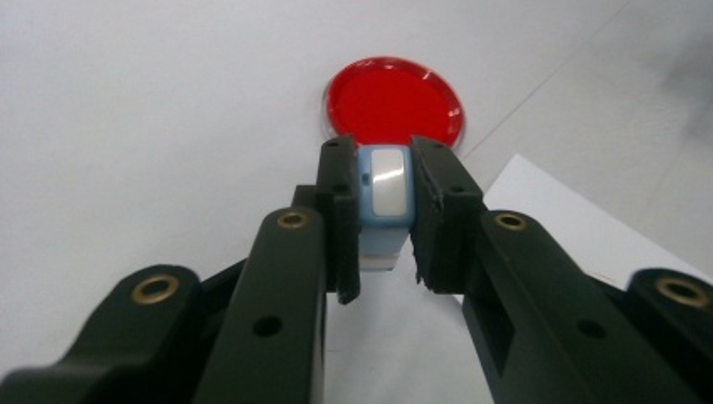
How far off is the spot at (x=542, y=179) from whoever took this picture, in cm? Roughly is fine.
About 20 cm.
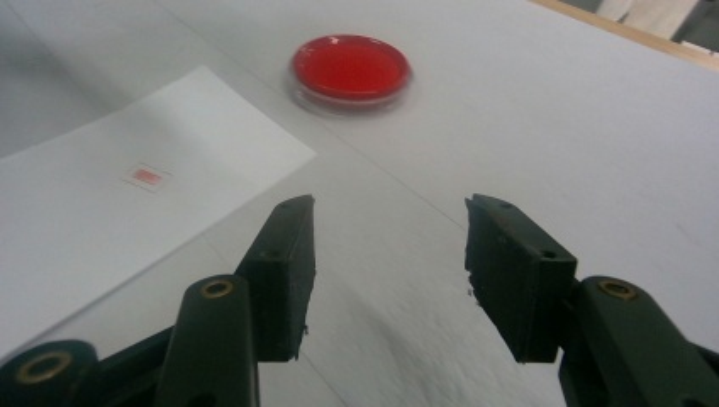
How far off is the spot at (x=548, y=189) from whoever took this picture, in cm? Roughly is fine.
About 19 cm.
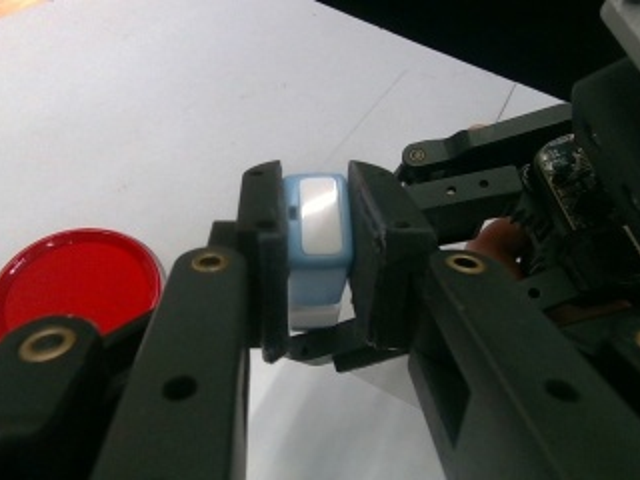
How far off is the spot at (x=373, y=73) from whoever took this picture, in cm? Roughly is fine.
About 40 cm.
